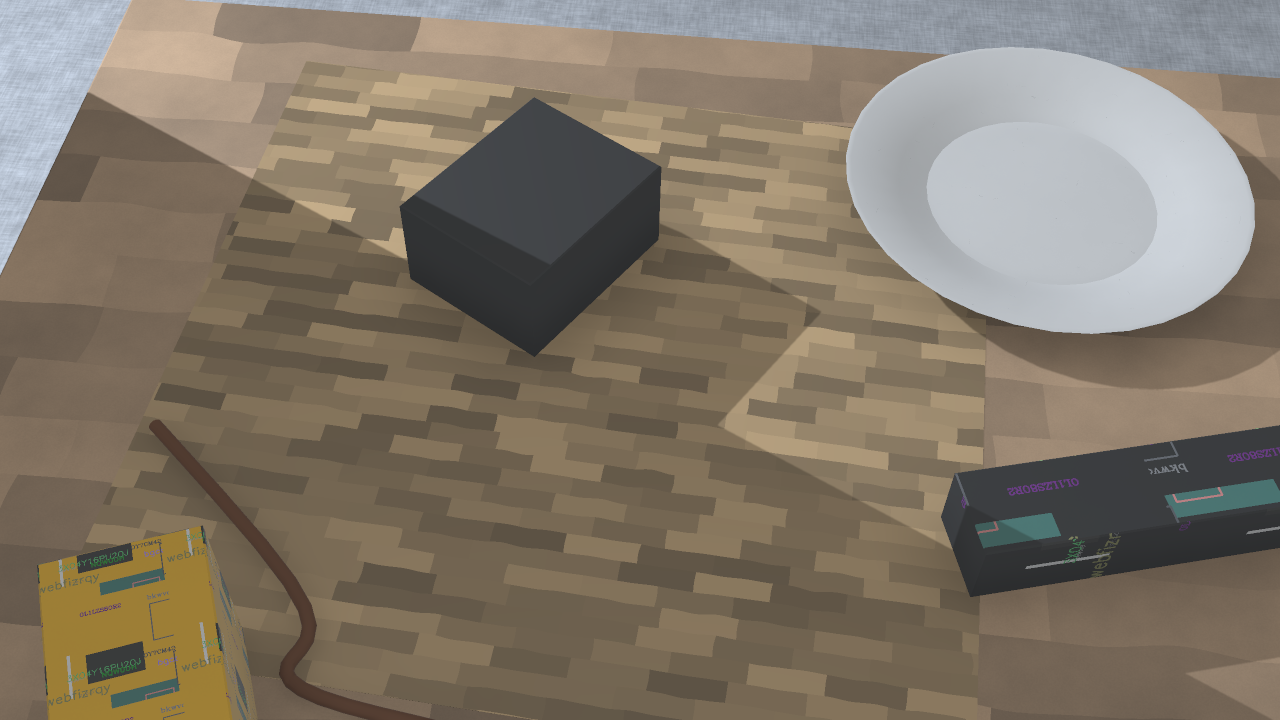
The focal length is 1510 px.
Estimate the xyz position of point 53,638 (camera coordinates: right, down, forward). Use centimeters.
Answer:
(-23.1, 11.0, 59.5)

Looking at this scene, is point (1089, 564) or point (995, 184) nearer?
point (1089, 564)

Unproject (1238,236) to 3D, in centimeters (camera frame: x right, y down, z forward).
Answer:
(33.4, -6.9, 84.3)

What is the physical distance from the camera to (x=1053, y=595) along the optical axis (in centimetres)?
71.9

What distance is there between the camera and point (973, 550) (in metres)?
0.703

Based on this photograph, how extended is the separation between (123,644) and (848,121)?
0.535 metres

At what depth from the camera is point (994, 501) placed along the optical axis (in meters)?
0.705

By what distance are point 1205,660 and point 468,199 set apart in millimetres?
429

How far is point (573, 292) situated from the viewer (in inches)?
31.63

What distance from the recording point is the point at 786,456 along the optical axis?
2.517 ft

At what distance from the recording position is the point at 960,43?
94.52 inches

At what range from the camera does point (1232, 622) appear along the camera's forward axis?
712 mm

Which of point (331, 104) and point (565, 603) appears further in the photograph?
point (331, 104)

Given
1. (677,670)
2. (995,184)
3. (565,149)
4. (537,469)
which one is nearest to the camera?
(677,670)

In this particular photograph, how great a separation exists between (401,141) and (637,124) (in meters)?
0.143

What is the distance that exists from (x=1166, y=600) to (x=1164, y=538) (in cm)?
3.4

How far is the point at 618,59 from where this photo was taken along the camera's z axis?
0.958 metres
